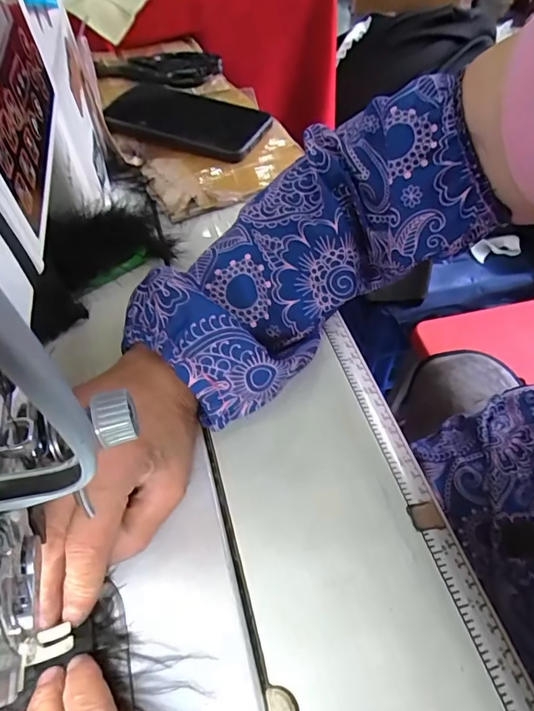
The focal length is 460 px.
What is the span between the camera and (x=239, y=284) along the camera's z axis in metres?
0.279

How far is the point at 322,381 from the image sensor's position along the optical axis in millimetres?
293

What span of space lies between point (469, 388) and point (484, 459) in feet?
0.644

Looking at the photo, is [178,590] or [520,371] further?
[520,371]

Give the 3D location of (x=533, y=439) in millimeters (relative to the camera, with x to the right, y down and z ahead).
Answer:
(242, 76, 422)

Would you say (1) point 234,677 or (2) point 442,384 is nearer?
(1) point 234,677

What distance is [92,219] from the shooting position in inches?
13.09

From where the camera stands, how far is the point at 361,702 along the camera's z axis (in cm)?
19.8

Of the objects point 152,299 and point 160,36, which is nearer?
point 152,299

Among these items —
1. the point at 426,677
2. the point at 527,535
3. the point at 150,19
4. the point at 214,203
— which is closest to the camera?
the point at 426,677

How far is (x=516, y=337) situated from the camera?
0.723 m

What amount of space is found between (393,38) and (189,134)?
2.268 ft

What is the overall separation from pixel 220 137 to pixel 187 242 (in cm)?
12.8

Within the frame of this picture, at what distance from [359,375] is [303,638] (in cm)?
15.6

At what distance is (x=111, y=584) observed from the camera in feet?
0.742

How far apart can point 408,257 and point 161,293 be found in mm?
153

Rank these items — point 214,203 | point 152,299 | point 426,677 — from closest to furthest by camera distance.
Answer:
point 426,677, point 152,299, point 214,203

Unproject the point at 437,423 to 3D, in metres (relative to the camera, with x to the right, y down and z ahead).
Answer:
(0.238, 0.096, 0.649)

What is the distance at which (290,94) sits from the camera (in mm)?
710

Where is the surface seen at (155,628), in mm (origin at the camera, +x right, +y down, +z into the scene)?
(-52, 126, 214)

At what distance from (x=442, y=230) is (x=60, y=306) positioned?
25.3cm

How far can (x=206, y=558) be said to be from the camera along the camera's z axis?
0.232 metres

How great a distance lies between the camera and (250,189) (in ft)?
1.339
